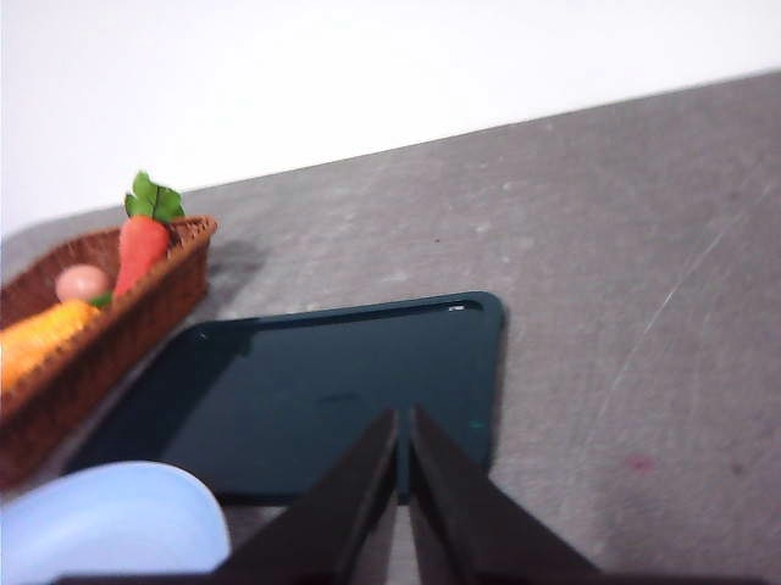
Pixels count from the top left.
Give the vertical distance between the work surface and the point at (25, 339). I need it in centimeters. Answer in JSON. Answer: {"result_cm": 5.3}
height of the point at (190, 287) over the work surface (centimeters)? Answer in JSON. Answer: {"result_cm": 2.2}
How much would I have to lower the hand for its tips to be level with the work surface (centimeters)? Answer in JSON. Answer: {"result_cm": 12.6}
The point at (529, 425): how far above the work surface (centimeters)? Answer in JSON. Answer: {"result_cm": 0.0}
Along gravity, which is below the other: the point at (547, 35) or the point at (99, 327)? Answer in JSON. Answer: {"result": "point at (99, 327)"}
